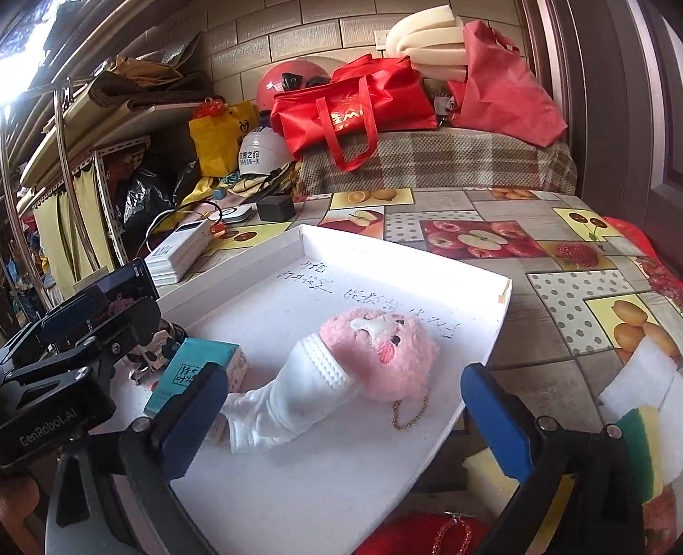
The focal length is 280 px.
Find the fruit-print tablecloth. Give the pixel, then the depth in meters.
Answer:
(573, 258), 0.263 meters

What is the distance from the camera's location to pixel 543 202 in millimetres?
414

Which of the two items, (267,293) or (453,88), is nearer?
(267,293)

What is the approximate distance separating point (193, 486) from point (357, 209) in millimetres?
456

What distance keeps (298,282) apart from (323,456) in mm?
190

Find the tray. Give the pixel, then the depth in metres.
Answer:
(438, 267), 0.227 metres

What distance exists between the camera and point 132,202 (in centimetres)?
75.9

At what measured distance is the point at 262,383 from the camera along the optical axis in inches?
7.19

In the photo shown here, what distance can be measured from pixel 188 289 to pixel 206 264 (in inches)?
5.66

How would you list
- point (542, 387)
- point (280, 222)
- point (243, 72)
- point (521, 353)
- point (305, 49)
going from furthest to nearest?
point (243, 72) → point (305, 49) → point (280, 222) → point (521, 353) → point (542, 387)

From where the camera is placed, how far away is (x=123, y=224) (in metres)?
0.786

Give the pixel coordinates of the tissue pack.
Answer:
[190,371]

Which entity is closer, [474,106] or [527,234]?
[527,234]

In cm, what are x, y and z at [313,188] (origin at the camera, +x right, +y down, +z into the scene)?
(-7.4, -23.5, 71.0)

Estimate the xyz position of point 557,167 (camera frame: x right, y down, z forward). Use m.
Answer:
(0.520, -0.270, 0.480)

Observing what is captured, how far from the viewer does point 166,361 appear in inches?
7.15

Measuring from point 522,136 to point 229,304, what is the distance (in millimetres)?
671

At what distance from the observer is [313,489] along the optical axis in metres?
0.114

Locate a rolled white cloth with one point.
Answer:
[298,398]

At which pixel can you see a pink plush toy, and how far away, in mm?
[384, 353], 147 mm

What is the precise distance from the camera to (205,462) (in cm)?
12.7

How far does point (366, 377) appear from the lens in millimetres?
144
